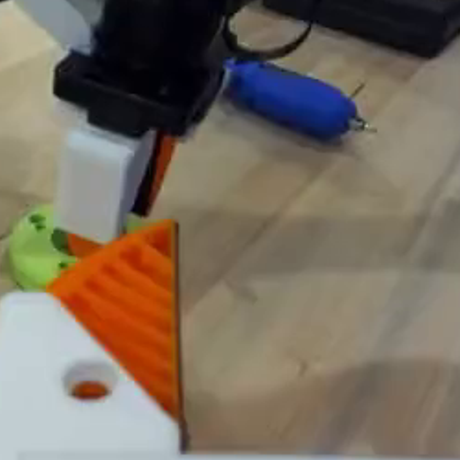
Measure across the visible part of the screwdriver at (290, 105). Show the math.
Real span ≈ 4.6 cm
Edge pixels: (283, 126), (302, 76)
Span in the image = √((302 - 283)² + (126 - 76)²) = 53 px
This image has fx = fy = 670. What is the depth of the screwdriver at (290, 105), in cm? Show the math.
Distance from the camera = focal length × real span / span in the image = 670 × 4.6 / 53 = 58.2 cm
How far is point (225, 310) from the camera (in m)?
0.408
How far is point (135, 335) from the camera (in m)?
0.152
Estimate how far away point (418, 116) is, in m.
0.641
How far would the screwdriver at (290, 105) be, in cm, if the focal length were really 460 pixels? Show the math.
Distance from the camera = focal length × real span / span in the image = 460 × 4.6 / 53 = 39.9 cm
